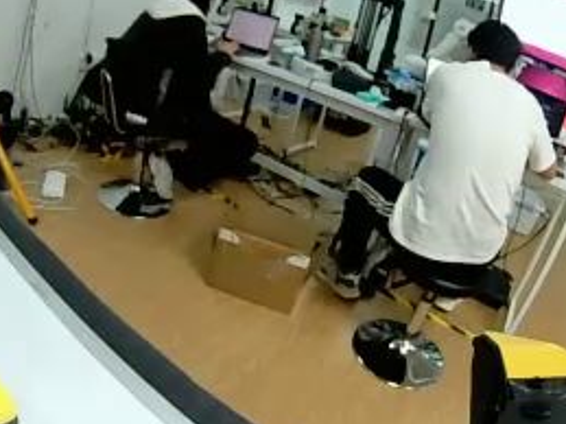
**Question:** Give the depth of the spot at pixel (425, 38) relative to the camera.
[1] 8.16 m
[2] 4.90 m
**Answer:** [2] 4.90 m

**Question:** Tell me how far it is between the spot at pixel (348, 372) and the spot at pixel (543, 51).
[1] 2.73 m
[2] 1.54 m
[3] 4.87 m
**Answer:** [2] 1.54 m

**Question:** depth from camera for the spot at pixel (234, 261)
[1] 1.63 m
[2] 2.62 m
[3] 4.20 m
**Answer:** [1] 1.63 m

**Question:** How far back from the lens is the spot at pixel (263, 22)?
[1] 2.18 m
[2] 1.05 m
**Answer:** [1] 2.18 m

